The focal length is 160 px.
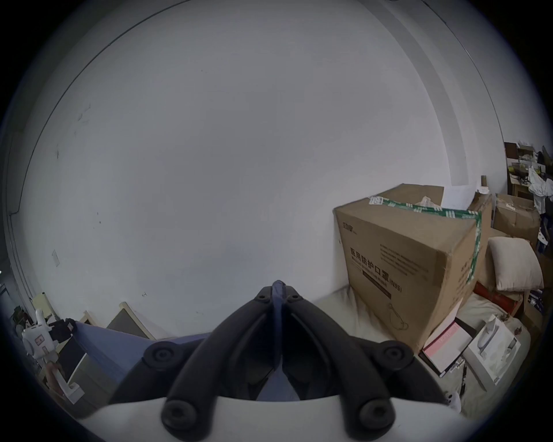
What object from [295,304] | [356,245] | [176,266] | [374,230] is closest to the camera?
[295,304]

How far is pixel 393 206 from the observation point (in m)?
0.577

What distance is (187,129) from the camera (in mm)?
623

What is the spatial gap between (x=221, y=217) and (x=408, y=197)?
879mm

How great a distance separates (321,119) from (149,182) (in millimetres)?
911

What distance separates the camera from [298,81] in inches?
24.60

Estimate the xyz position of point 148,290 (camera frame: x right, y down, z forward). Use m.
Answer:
(-0.798, 0.436, 0.759)

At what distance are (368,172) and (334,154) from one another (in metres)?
0.231

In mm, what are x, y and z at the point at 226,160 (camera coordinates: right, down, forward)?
(-224, -277, 685)

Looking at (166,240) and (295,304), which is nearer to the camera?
(295,304)

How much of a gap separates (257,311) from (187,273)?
870 mm

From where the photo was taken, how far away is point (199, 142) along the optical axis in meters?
0.647

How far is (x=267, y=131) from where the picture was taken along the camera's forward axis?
0.677 metres

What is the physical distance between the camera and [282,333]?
0.083 metres

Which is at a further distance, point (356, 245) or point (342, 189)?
point (342, 189)

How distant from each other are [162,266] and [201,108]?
845 millimetres

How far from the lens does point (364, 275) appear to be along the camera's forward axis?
2.238 feet

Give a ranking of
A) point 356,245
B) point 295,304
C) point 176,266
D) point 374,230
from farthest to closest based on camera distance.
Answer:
point 176,266 → point 356,245 → point 374,230 → point 295,304

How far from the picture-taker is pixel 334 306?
0.794m

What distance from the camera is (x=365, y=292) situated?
2.313 feet

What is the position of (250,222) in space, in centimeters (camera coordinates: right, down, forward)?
(-12.2, 0.4, 76.2)

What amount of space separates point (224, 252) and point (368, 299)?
0.762 m

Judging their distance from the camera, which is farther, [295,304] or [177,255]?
[177,255]
